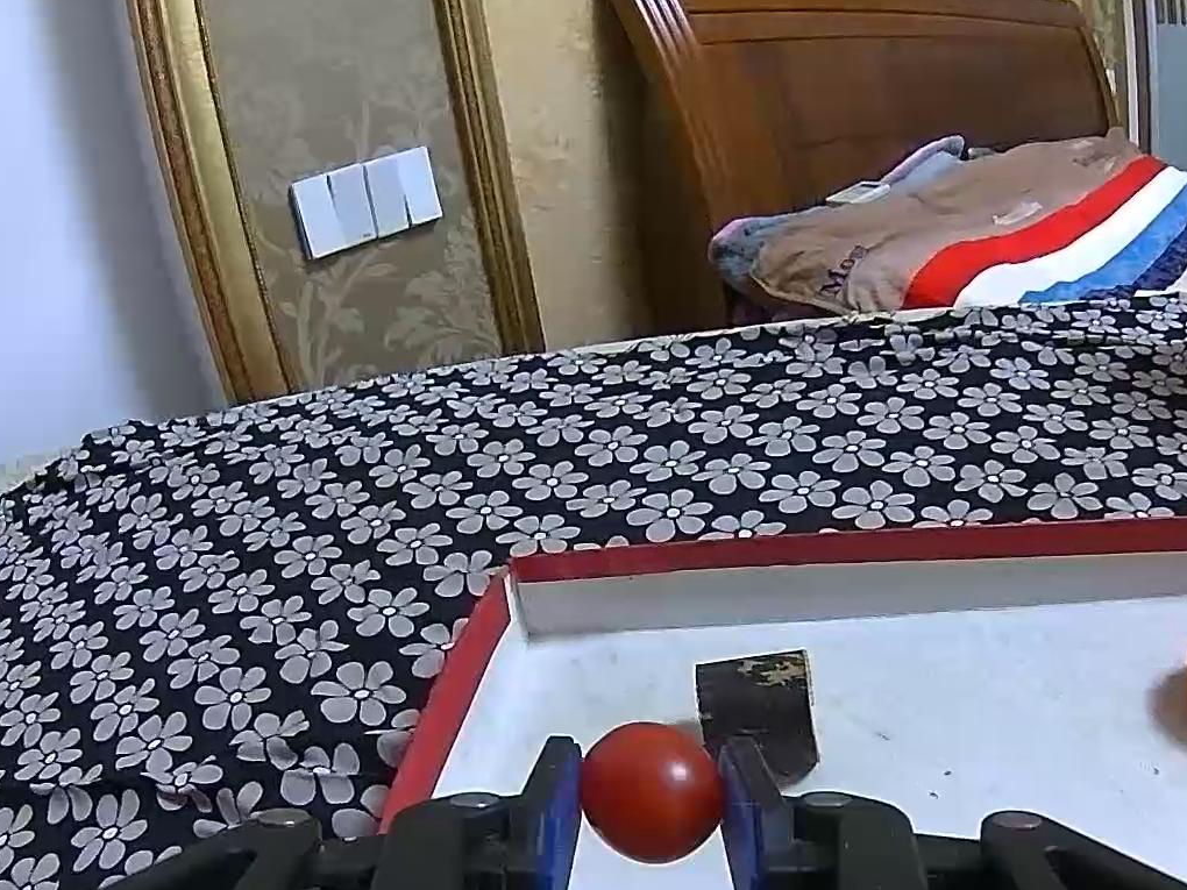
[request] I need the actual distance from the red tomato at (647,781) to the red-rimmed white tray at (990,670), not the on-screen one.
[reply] 7.5 inches
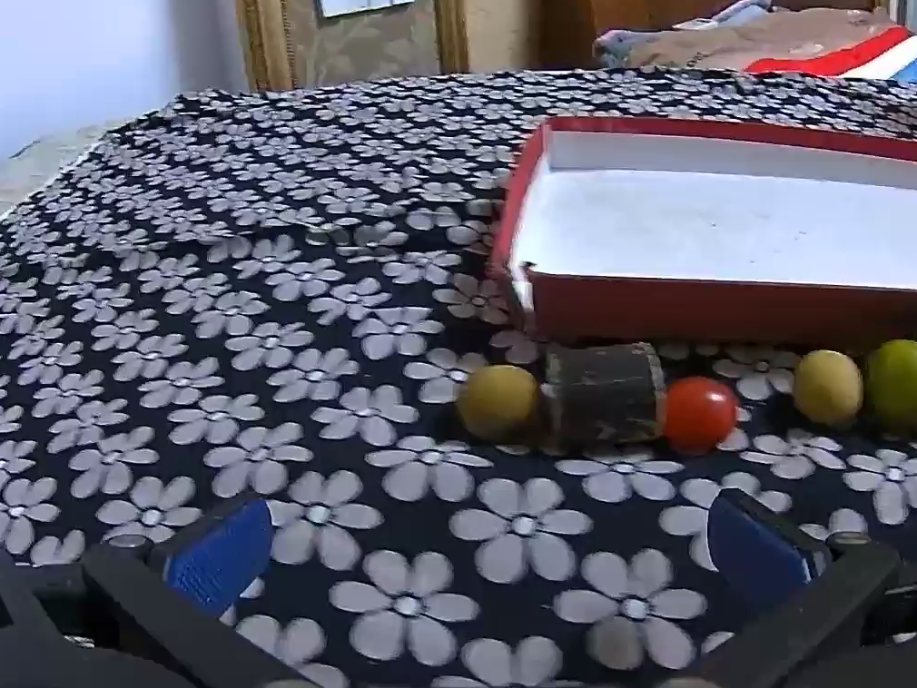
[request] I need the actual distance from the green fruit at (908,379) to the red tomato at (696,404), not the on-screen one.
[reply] 3.2 inches
